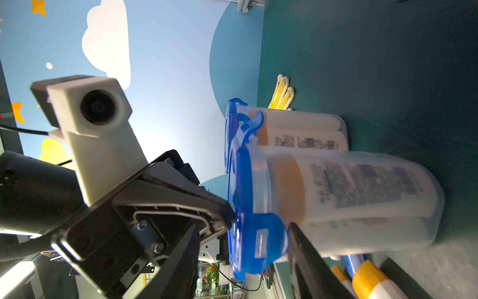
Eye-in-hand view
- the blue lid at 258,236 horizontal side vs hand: Right
